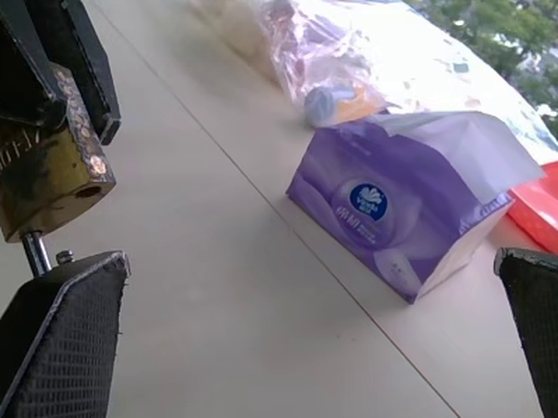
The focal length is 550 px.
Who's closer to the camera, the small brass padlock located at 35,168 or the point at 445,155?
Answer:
the small brass padlock located at 35,168
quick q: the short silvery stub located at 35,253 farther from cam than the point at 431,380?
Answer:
no
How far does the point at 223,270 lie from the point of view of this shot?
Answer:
12.3 inches
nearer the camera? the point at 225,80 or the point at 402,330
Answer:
the point at 402,330
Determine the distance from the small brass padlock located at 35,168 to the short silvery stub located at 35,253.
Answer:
0.7 inches
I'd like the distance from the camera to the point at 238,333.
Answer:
11.0 inches
